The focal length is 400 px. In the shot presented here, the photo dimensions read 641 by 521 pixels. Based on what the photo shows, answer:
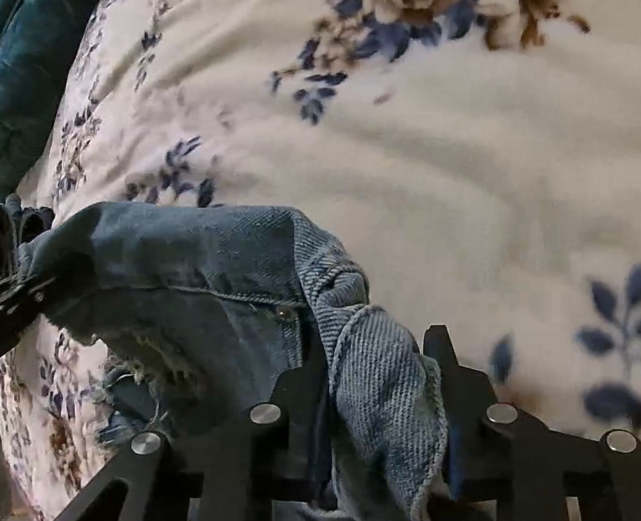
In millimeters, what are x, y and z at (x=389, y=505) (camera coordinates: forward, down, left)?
(99, 70, -17)

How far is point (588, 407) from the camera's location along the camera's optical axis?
14.5 cm

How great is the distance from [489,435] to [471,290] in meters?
0.122

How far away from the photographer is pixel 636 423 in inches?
5.08

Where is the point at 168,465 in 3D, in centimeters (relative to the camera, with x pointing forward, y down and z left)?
(7.3, 4.3, 3.3)

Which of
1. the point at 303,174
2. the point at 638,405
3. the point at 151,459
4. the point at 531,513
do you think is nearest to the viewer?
the point at 531,513

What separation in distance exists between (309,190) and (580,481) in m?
0.220

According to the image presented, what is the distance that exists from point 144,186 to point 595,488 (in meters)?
0.414

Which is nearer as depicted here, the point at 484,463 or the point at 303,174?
the point at 484,463

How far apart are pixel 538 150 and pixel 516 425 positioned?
0.148 metres

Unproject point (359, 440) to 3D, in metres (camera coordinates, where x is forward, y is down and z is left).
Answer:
(0.095, 0.046, -0.008)

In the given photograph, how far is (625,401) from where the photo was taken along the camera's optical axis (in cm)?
13.4

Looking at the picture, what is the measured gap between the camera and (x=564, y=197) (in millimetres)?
161

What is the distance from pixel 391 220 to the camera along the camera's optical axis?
8.50 inches

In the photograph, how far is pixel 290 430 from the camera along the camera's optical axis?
0.084m

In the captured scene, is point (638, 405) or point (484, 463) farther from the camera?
point (638, 405)

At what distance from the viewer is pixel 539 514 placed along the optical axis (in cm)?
5.0

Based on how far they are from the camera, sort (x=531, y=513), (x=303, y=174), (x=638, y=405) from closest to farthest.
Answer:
(x=531, y=513) → (x=638, y=405) → (x=303, y=174)

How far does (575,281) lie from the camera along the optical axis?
6.16 inches

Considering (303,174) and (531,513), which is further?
(303,174)

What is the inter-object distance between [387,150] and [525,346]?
0.132m

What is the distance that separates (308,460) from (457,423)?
3.3 cm

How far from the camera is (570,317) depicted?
6.15 inches
